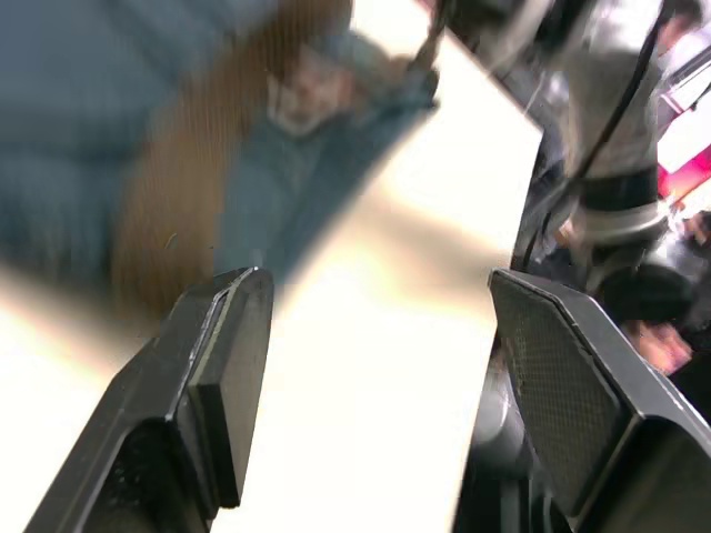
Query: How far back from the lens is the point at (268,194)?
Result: 0.212 m
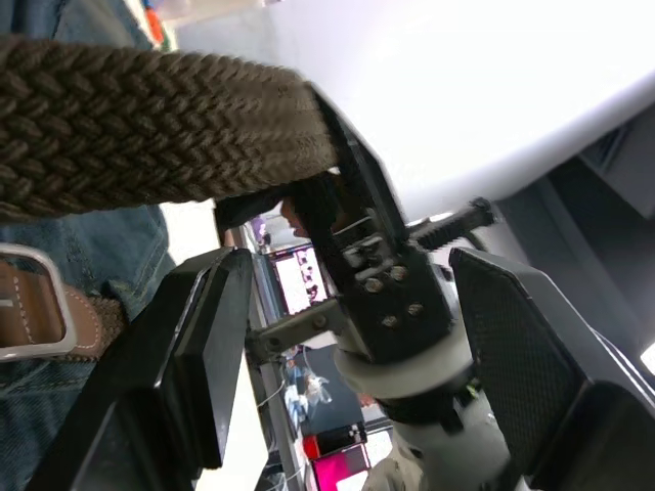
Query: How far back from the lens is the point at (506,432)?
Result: 0.074 m
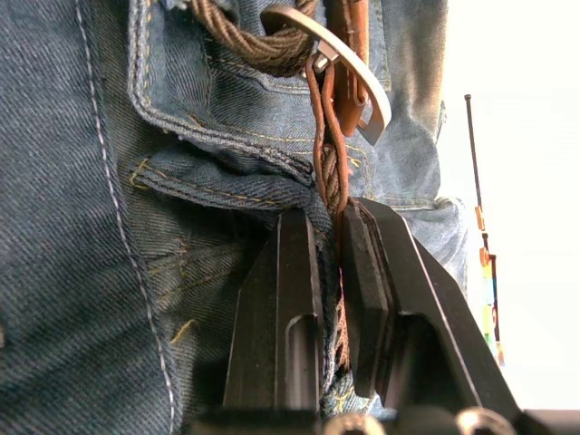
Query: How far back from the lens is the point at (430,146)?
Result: 0.275 m
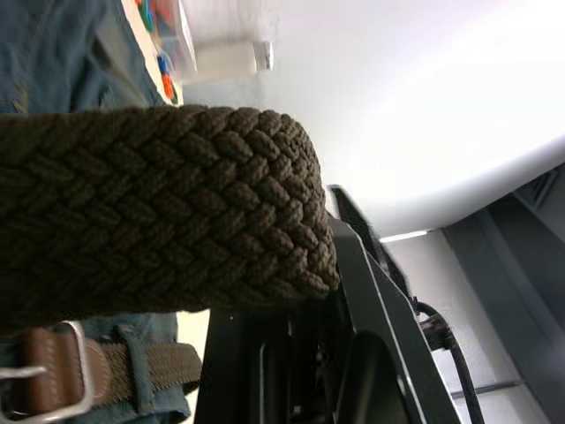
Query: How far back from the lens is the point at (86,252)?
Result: 0.056 m
